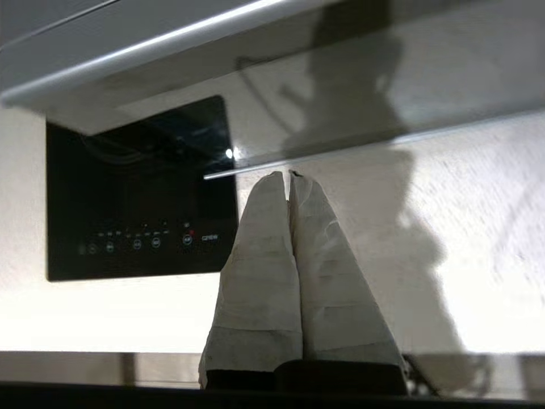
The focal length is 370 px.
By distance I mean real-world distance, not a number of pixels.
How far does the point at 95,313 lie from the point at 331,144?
0.378 m

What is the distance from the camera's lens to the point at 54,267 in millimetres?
503

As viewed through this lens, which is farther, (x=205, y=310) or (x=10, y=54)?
(x=205, y=310)

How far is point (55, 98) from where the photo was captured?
19.0cm

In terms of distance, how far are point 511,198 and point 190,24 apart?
13.84 inches

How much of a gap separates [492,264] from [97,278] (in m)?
0.467

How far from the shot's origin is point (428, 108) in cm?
31.6

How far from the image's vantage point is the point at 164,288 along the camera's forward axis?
45.1 centimetres

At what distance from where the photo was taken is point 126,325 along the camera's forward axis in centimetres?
46.3

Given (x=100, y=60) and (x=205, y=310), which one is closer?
(x=100, y=60)

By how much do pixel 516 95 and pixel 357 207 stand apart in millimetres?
171

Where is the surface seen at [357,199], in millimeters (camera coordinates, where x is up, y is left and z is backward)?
(6, -92, -406)

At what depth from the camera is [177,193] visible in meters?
0.453

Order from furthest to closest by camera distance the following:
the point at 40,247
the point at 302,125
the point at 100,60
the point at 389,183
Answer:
the point at 40,247 > the point at 389,183 > the point at 302,125 > the point at 100,60

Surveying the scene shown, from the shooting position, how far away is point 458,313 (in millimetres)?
371

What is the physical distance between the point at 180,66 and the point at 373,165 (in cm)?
27.1

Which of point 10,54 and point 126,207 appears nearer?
point 10,54

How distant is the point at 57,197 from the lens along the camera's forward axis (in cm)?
51.1

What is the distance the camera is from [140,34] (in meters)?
0.159

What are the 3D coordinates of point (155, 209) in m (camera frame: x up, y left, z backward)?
(-0.007, 0.151, -0.461)

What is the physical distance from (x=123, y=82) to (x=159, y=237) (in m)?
0.295

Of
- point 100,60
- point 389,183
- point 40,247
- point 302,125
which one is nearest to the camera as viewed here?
point 100,60

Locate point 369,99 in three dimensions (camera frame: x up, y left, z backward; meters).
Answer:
(0.077, -0.070, -0.273)
